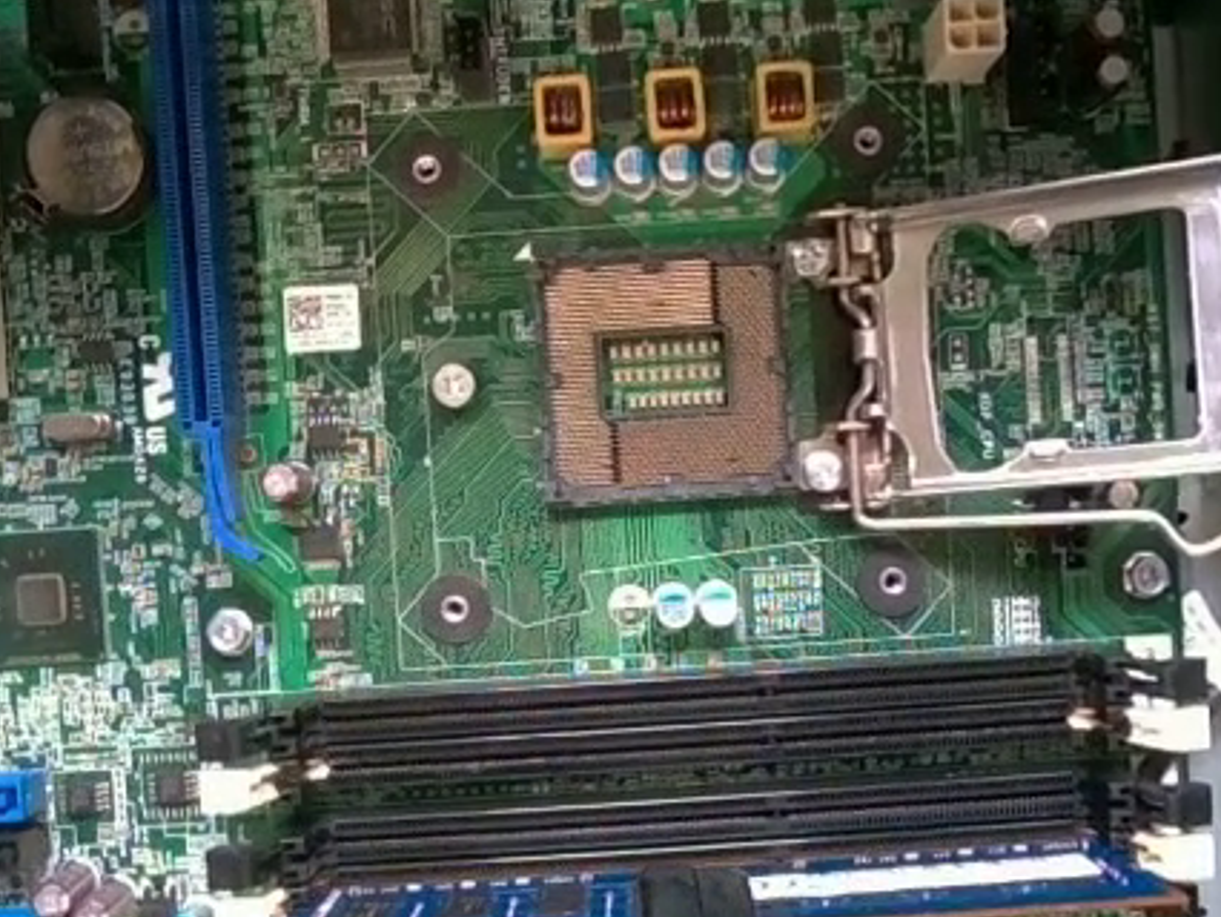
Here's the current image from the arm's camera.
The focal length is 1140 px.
Input: Confirm or deny: the empty processor socket at pixel [663, 373] is wider than 0.02 meters. Reply YES or NO.
Output: YES
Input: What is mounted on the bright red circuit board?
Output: The circuit board is green, not red.
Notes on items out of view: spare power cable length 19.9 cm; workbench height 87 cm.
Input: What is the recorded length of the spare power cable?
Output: 19.9 cm
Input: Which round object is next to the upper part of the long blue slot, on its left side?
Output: A round, silver coin-shaped battery is next to the long blue slot.
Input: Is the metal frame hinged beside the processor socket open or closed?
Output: The metal frame is swung open.
Input: Please report the distance between the lens and the empty processor socket at pixel [663, 373]. (in meters)
Output: 0.192 meters
